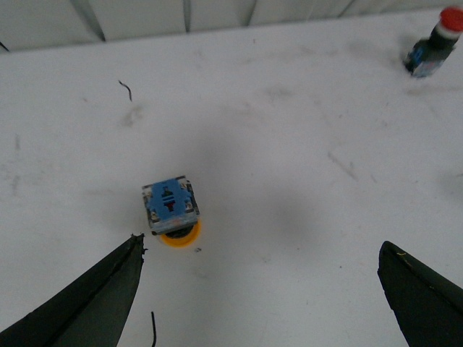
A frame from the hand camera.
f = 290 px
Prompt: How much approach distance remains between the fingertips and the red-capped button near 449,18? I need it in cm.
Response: approx. 28.9 cm

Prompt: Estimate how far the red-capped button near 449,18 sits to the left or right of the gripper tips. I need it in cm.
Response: right 23.5 cm

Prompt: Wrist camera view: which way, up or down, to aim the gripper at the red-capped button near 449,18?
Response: up

